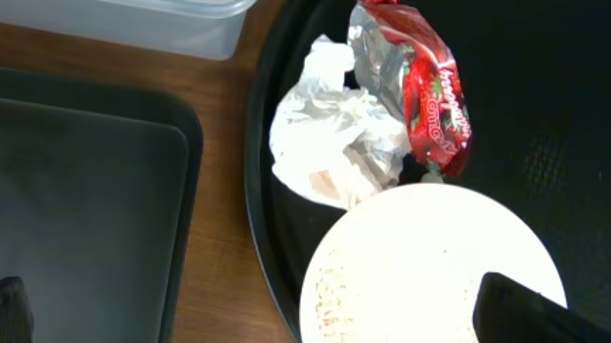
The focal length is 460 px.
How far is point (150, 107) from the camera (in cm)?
26.4
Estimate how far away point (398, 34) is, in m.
0.235
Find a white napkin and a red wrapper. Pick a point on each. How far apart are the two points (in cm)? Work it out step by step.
White napkin: at (337, 144), depth ≈ 23.3 cm
Red wrapper: at (435, 115), depth ≈ 23.5 cm
Gap across the image ≈ 5.3 cm
Depth gap = 23.5 − 23.3 = 0.2 cm
Distance = √(gap across the image² + depth gap²) = √(5.3² + 0.2²) = 5.3 cm
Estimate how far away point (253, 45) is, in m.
0.279
